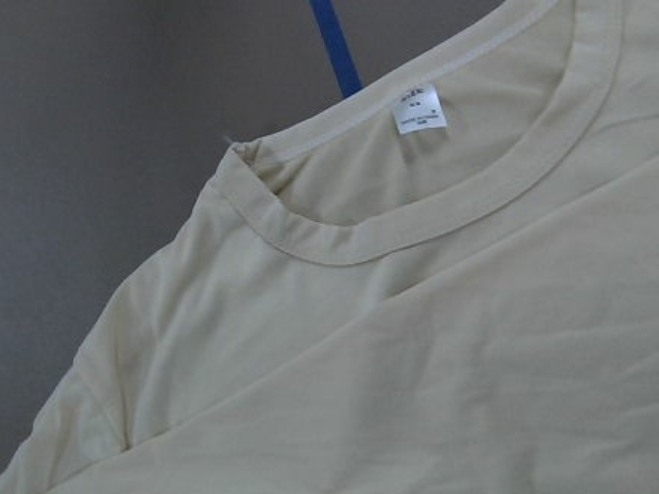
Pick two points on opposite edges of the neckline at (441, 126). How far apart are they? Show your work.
Actual size ~ 17.6 cm
Edge pixels: (264, 239), (621, 13)
Apparent size = sqrt((621 - 264)**2 + (239 - 13)**2) = 423 px
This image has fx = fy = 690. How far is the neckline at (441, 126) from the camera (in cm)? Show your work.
Depth = focal length * actual size / apparent size = 690 * 17.6 / 423 = 28.7 cm
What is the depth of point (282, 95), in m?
0.344
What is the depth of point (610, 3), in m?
0.278
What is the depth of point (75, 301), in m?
0.374
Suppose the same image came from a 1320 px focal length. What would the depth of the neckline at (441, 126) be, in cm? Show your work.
Depth = focal length * actual size / apparent size = 1320 * 17.6 / 423 = 54.9 cm
